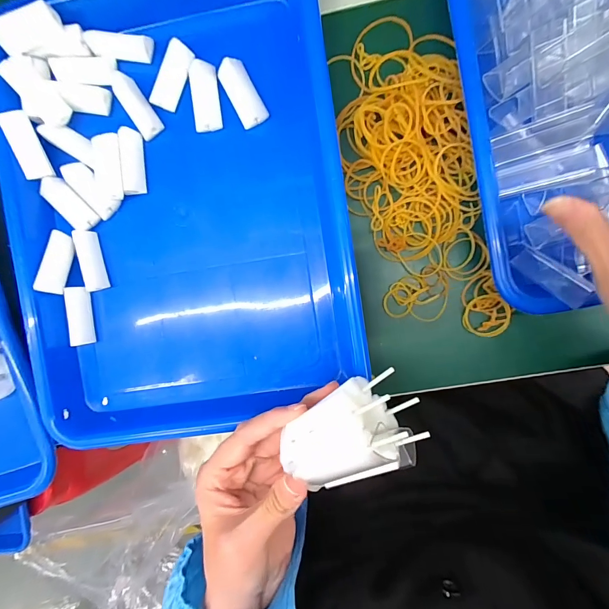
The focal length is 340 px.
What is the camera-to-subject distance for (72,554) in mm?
655

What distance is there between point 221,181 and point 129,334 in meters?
0.144

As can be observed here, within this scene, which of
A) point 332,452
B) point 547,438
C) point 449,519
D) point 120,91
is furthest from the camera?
point 547,438

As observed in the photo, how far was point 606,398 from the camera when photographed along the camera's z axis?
0.770 ft

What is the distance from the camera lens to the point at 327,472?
6.81 inches

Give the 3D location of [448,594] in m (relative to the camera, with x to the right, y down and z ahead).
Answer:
(0.074, 0.149, 0.176)

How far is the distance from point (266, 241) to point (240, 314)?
0.060m

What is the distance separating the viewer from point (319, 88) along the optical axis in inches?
9.32

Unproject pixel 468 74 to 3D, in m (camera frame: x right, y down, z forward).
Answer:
(0.109, -0.153, 0.229)

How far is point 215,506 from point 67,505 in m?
0.741

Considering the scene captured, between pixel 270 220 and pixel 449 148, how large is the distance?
5.62 inches

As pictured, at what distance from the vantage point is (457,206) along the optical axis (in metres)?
0.252

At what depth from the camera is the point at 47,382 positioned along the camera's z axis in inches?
10.39

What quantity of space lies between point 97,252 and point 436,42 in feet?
0.994

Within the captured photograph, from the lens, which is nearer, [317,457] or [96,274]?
[317,457]

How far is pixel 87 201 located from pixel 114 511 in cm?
81.9

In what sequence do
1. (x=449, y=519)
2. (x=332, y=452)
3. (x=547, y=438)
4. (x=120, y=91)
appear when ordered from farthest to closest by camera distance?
1. (x=547, y=438)
2. (x=120, y=91)
3. (x=449, y=519)
4. (x=332, y=452)

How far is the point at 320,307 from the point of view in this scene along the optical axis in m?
0.265

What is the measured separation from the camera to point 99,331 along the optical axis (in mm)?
281

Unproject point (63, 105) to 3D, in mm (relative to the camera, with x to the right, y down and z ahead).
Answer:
(-181, -150, 262)

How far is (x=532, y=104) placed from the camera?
0.723 ft

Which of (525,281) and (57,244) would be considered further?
(57,244)

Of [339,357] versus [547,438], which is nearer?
[339,357]
